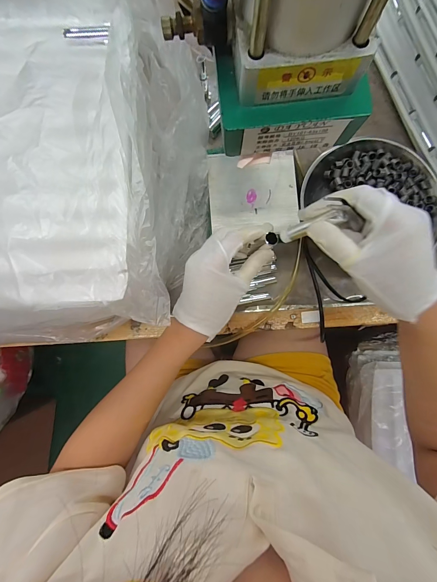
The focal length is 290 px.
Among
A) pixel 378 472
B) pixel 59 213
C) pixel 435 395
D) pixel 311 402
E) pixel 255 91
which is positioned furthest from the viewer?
pixel 311 402

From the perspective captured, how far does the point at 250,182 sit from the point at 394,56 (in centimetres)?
29.4

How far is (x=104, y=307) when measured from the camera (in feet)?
0.845

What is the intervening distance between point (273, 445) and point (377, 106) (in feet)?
1.723

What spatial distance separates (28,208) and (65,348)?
1001 mm

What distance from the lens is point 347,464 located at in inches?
10.79

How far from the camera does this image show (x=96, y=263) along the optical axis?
10.22 inches

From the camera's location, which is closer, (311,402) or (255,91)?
(255,91)

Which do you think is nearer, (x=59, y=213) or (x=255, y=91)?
(x=255, y=91)

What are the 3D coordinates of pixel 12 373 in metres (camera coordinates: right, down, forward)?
(-0.569, 0.229, 0.793)

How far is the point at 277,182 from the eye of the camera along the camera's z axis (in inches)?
15.61

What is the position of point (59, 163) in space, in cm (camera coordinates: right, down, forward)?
(-13.3, -10.7, 23.9)

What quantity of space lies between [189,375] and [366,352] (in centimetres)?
38.1

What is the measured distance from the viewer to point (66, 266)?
253 mm

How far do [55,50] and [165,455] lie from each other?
41.1cm

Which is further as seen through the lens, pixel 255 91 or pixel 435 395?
pixel 435 395

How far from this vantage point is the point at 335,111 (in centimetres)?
17.9

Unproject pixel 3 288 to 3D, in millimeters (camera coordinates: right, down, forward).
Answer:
(-185, -2, 246)

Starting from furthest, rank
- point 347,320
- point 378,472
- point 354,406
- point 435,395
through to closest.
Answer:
point 354,406 > point 347,320 > point 435,395 > point 378,472

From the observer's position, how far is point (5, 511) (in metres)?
0.276

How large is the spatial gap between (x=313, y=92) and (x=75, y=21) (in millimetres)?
297

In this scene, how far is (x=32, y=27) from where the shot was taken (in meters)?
0.304

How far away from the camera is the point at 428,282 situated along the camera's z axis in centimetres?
24.0
